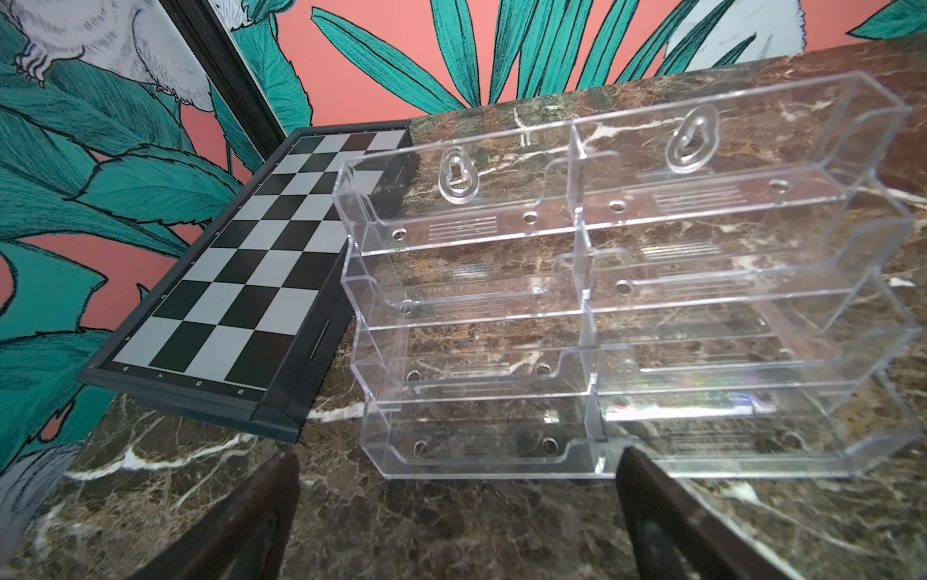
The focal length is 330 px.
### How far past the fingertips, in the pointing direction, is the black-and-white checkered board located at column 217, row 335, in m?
That'd be 0.086 m.

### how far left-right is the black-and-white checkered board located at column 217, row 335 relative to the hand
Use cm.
Roughly 13.2 cm left.

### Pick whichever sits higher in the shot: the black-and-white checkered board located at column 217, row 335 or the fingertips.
The black-and-white checkered board located at column 217, row 335 is higher in the shot.

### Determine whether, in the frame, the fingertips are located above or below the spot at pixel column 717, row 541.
The fingertips appear above the spot at pixel column 717, row 541 in the frame.

